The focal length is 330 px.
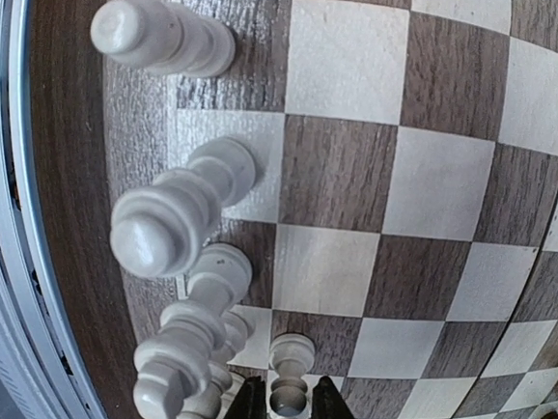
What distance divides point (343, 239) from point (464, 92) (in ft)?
0.175

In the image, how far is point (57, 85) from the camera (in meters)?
0.108

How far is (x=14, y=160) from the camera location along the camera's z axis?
0.121 meters

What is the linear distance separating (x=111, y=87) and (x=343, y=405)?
0.354 feet

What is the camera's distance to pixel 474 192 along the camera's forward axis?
8.2cm

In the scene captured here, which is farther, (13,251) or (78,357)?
(78,357)

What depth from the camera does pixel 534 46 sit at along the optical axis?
0.064 meters

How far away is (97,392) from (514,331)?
248 mm

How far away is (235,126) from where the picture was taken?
0.084 meters

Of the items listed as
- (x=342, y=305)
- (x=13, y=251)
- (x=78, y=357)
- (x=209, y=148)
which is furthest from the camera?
(x=78, y=357)

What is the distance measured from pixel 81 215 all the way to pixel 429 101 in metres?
0.141

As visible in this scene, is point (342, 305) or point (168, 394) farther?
point (342, 305)

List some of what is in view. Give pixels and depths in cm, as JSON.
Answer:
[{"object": "pawn", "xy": [291, 357], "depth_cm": 10.1}]

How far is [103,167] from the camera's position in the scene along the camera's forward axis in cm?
11.9

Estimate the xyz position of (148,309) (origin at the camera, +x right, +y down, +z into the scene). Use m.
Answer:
(-0.048, 0.037, 0.110)

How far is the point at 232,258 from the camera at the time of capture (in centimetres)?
9.0

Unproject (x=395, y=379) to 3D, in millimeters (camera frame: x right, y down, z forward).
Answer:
(45, 66, 110)

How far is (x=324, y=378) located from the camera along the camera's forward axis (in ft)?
0.281
